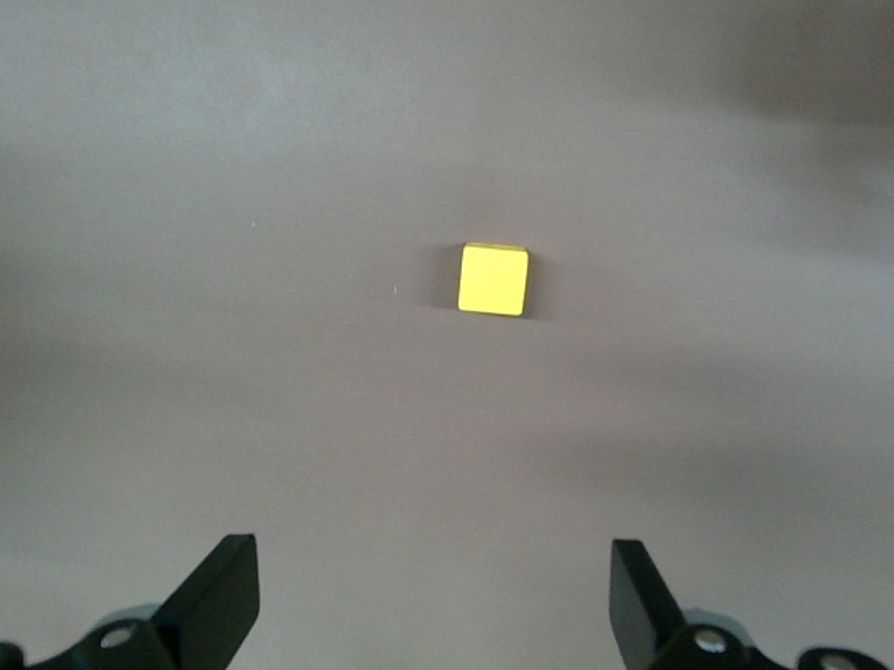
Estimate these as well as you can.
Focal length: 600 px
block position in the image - [495, 282]
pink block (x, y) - Pink block not found
